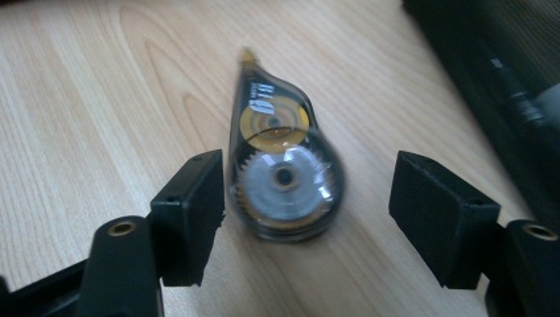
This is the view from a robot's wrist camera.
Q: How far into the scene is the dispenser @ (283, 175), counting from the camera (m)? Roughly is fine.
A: 0.09 m
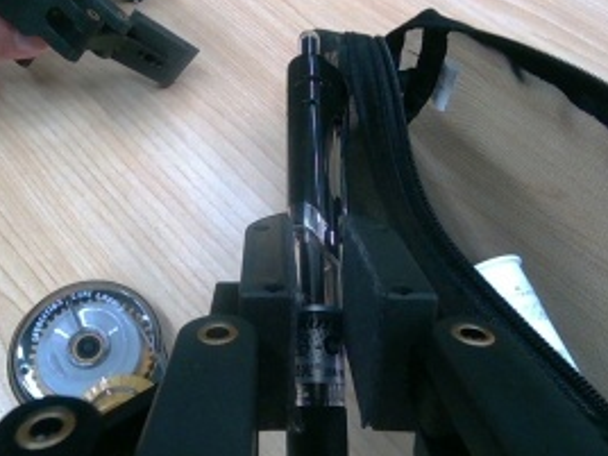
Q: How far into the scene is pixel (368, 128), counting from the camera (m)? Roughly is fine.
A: 0.14 m
